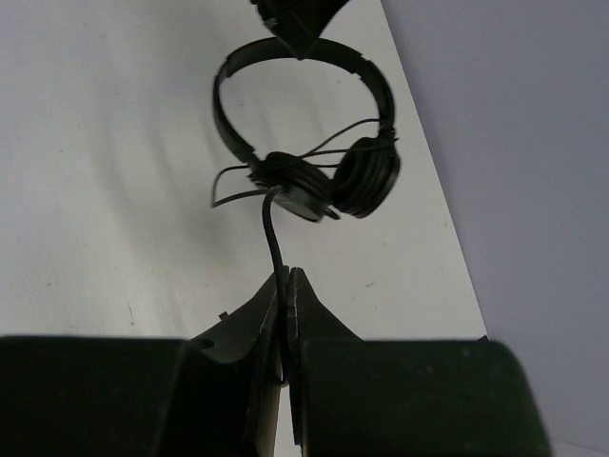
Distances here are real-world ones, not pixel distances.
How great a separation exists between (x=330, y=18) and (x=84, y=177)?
0.920 feet

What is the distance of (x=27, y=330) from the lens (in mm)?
325

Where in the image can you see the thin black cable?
(271, 233)

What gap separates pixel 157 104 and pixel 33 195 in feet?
0.54

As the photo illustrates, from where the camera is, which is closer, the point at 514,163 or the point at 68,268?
the point at 68,268

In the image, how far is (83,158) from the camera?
14.81 inches

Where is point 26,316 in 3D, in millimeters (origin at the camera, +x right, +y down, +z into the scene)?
(-247, 73, 326)

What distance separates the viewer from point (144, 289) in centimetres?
38.2

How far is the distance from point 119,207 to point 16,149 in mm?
102

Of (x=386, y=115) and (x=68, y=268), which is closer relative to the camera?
(x=386, y=115)

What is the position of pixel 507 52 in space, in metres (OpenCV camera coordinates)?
(0.294, -0.263, 0.534)

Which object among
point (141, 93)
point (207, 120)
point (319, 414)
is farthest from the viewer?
point (207, 120)

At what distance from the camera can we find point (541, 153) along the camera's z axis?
529 millimetres

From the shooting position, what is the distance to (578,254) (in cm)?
52.1

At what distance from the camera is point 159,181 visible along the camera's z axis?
16.23 inches

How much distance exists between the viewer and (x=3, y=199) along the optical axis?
1.099 feet

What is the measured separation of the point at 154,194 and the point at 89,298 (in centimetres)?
12.4

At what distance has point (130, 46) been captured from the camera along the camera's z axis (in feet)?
1.40
